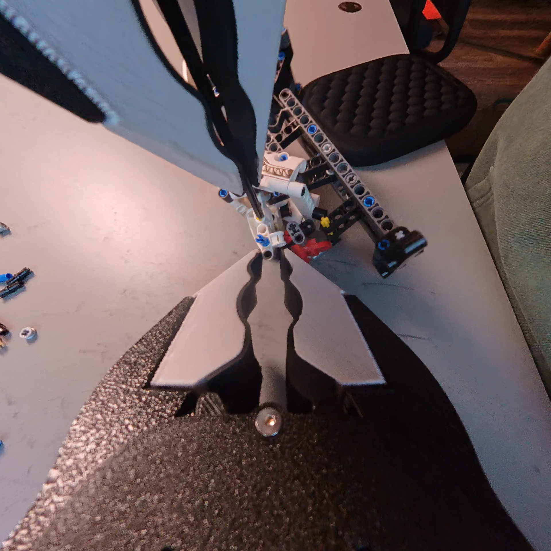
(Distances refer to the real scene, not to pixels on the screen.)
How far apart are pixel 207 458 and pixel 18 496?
17.1 cm

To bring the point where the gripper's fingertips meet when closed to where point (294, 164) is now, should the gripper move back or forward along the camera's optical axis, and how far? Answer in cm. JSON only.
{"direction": "back", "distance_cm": 2.3}

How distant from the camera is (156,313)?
167mm

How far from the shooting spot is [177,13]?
0.201 ft

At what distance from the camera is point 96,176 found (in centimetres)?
21.8

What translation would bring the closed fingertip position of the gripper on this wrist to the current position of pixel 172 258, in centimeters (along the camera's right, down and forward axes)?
(-8.3, 0.1, 3.2)

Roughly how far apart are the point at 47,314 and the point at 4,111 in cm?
26.2

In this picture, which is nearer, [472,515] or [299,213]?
[472,515]

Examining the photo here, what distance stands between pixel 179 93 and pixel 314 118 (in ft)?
0.68

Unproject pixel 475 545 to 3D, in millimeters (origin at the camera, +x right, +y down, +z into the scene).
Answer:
(32, 43, 37)

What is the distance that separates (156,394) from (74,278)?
0.17 metres

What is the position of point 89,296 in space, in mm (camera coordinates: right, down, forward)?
(-138, 16, 171)

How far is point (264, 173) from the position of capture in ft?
0.43

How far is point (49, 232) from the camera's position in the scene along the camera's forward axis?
19.3 centimetres

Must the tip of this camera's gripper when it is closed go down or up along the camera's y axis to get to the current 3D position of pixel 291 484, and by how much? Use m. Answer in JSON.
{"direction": "down", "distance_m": 0.053}

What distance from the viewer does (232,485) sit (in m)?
0.04

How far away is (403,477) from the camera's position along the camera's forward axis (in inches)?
1.74

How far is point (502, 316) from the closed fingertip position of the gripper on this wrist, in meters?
0.17

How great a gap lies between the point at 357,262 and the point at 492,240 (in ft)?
0.38

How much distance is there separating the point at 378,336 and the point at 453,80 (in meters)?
0.33

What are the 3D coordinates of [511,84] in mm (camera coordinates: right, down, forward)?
(1498, -1214, 1467)

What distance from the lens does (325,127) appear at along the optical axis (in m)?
0.22

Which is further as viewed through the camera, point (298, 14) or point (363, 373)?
point (298, 14)

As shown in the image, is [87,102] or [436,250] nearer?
[87,102]

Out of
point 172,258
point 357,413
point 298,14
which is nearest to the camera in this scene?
point 357,413

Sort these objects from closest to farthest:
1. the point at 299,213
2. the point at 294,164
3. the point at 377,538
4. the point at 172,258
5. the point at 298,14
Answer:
1. the point at 377,538
2. the point at 294,164
3. the point at 299,213
4. the point at 172,258
5. the point at 298,14

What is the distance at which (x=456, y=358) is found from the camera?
15.4cm
